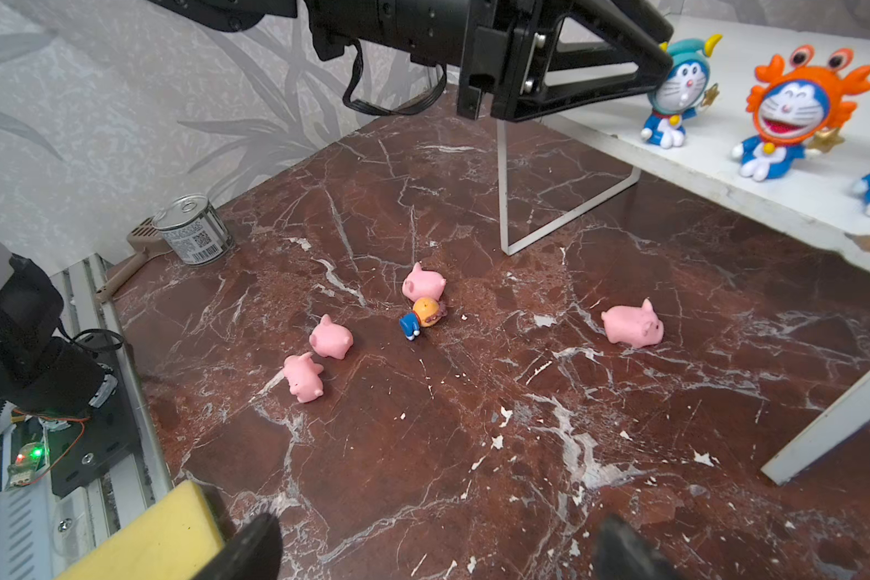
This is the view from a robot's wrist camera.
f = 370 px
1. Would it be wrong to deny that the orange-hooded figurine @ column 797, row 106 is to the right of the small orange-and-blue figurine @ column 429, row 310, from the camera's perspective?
yes
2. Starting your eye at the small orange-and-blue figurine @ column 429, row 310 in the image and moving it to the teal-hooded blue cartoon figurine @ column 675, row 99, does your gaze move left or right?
right
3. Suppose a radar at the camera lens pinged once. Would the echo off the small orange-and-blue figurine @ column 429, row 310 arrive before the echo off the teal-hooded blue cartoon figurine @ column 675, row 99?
no
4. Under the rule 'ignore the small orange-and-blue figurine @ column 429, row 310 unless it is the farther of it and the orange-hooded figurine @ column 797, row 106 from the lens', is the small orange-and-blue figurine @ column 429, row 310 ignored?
no
